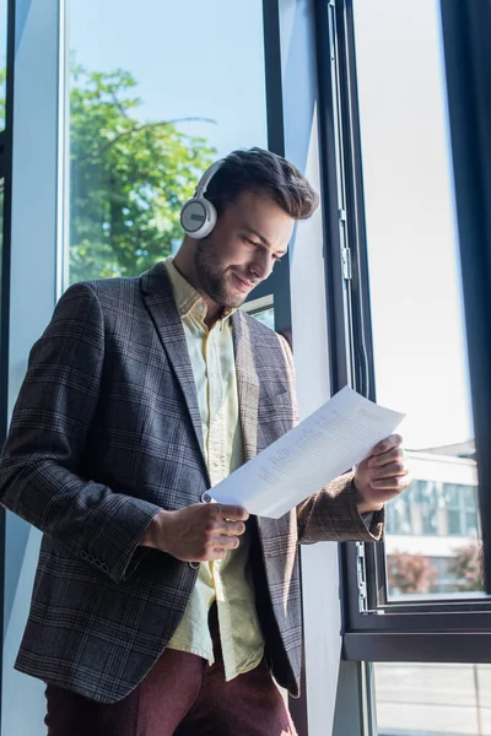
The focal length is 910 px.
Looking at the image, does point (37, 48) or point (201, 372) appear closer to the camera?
point (201, 372)

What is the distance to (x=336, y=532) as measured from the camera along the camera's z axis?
1.66m

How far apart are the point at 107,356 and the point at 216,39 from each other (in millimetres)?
1367

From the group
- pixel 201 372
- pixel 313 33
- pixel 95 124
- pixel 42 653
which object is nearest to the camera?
pixel 42 653

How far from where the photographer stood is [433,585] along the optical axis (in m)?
1.80

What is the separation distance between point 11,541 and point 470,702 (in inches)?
53.9

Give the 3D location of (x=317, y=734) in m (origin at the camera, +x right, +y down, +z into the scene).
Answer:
(0.14, 0.74, 1.83)

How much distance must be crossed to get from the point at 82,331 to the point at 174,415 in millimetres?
210

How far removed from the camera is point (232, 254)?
1.70 meters

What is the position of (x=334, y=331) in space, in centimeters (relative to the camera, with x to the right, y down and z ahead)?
(20, -8, 203)

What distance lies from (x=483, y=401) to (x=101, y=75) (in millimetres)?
2112

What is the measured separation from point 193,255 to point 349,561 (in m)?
0.73

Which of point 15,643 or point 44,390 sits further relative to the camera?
point 15,643

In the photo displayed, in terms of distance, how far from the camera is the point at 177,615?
1.40 m

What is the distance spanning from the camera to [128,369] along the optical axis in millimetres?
1538

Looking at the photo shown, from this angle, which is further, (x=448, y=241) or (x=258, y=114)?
(x=258, y=114)

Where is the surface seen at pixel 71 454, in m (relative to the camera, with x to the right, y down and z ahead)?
(-0.28, 0.14, 1.47)

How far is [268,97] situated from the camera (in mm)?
2137

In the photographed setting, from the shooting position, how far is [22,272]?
2.74 metres

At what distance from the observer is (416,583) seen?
1.85 m

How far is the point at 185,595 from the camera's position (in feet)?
4.65

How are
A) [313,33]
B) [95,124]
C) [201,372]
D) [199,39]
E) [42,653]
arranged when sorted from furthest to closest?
[95,124] → [199,39] → [313,33] → [201,372] → [42,653]

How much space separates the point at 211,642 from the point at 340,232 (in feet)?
3.22
